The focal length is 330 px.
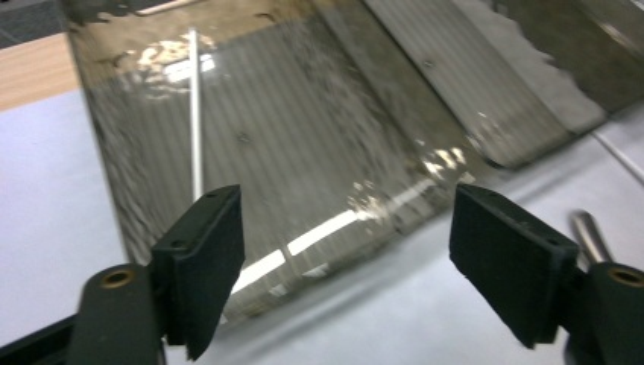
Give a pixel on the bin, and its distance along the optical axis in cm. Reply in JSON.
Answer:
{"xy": [319, 137], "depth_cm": 26.6}

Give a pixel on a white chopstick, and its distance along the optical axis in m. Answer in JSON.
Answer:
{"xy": [196, 114], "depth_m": 0.262}

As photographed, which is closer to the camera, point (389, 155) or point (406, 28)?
point (389, 155)

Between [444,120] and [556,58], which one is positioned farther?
[556,58]

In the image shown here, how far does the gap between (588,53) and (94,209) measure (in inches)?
15.13

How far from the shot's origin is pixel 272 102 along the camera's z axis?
0.910 ft

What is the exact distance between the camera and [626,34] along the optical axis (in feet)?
0.847

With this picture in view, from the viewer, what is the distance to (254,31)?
310 millimetres

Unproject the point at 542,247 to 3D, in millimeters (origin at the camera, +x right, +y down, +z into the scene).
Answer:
(45, 13, 66)

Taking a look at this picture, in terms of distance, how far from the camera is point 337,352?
0.206 m

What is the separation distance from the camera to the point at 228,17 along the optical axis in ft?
1.021

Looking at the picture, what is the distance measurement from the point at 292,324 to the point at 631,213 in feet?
0.909

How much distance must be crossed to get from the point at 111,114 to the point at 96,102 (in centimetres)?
2.1

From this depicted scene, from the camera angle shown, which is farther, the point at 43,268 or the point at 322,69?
the point at 322,69

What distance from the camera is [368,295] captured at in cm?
22.1

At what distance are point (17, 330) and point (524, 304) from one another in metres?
0.268

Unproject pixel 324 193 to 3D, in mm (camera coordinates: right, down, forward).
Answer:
(3, 9, 247)

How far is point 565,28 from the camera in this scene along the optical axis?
25.8cm

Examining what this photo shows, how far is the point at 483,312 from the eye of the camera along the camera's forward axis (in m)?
0.221
